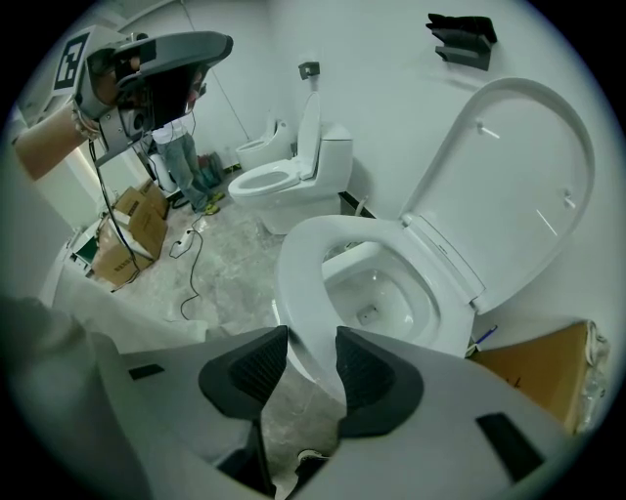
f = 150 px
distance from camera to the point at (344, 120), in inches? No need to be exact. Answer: 32 in
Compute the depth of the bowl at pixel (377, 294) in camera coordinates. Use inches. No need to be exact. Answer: 21 in
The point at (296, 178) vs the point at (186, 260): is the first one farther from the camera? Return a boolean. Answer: False
